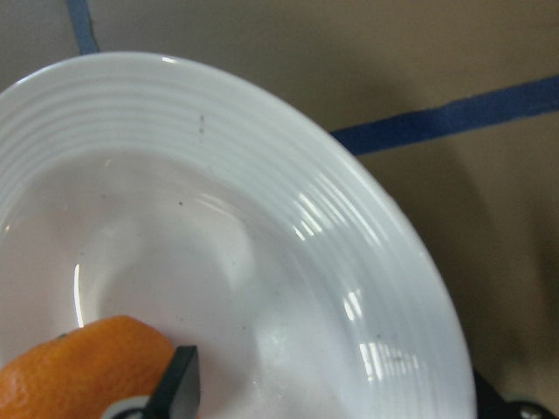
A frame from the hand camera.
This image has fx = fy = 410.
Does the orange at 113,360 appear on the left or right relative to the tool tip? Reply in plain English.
With the gripper as reference, the orange at 113,360 sits to the left.
